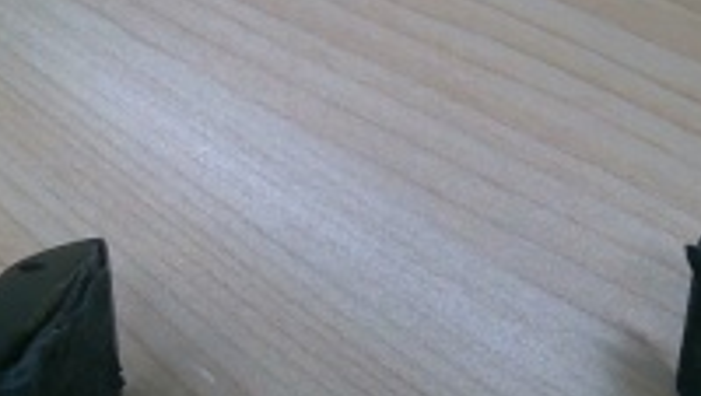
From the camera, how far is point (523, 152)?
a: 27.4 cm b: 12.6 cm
b
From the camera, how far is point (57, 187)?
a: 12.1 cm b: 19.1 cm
a
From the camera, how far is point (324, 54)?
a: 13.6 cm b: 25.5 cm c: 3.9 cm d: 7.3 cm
a
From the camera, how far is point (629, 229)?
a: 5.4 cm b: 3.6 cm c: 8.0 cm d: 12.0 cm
d
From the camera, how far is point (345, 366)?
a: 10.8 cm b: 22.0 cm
a
